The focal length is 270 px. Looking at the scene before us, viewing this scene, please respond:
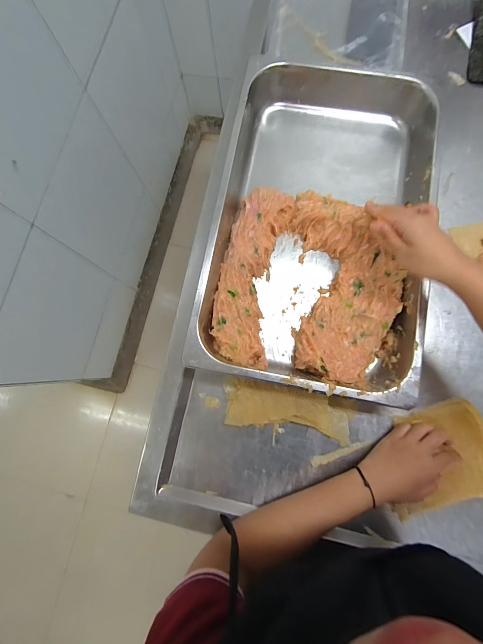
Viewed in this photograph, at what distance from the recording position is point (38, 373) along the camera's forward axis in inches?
33.72

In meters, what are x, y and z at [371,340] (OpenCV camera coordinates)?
(0.191, 0.027, 0.405)

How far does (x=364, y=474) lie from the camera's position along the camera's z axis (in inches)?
14.07

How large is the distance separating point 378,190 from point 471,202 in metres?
0.160

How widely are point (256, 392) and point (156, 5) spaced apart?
4.431ft

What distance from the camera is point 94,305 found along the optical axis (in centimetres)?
101.6

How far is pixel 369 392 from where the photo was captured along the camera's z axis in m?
0.368

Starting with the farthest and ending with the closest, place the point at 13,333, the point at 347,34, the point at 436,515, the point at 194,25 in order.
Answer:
the point at 194,25 > the point at 13,333 > the point at 347,34 > the point at 436,515

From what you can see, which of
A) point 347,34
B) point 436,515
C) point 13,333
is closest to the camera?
point 436,515

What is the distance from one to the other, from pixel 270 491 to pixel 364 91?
67.1cm

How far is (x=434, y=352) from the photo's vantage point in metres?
0.440

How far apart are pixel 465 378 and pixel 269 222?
1.295ft

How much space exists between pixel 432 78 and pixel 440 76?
0.070 feet

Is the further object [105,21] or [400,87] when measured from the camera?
[105,21]

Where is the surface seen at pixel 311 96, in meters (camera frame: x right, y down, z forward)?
(0.124, -0.397, 0.484)

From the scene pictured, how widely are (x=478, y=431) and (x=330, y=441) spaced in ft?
0.694

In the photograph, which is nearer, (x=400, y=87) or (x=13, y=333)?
(x=400, y=87)

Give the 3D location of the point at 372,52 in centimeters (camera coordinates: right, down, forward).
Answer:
(24.5, -50.4, 51.5)

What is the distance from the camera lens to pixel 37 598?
3.857ft

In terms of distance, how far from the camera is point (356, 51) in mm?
521

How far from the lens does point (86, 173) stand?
2.666 feet

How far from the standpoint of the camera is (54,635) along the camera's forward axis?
45.48 inches
